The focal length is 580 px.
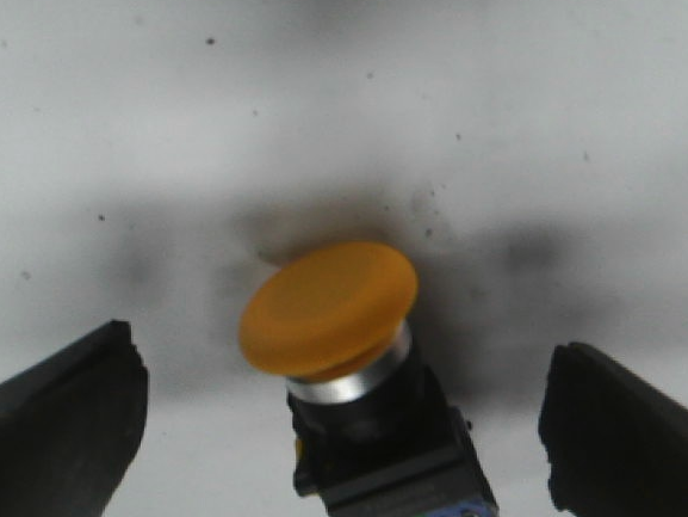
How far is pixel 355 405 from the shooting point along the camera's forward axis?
0.379ft

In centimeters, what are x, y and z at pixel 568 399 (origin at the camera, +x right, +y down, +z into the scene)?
(3.8, 2.4, 10.0)

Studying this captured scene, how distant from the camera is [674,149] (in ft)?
0.430

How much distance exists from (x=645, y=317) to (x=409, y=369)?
0.069m

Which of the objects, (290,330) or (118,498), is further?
(118,498)

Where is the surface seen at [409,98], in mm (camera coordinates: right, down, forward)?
(14, -34, 125)

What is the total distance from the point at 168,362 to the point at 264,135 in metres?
0.061

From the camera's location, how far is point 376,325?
109 mm

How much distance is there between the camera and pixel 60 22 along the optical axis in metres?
0.116

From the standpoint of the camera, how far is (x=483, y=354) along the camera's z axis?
0.489ft

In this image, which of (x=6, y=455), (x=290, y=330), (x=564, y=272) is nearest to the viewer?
(x=6, y=455)

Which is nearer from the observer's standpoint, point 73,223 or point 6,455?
point 6,455

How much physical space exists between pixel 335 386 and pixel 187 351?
0.158 ft

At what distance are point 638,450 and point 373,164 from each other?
0.248 ft

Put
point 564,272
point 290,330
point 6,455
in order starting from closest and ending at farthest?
point 6,455, point 290,330, point 564,272

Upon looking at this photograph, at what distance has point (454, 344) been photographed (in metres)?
0.148

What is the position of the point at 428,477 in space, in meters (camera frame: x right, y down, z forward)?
(0.018, 0.046, 0.126)

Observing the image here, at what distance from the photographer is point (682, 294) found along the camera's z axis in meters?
0.145

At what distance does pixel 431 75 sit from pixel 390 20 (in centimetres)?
1.4

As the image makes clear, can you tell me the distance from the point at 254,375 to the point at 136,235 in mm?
44

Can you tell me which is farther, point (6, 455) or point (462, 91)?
point (462, 91)

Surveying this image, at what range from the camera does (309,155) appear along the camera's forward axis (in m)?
0.128

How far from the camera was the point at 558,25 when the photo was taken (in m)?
0.121
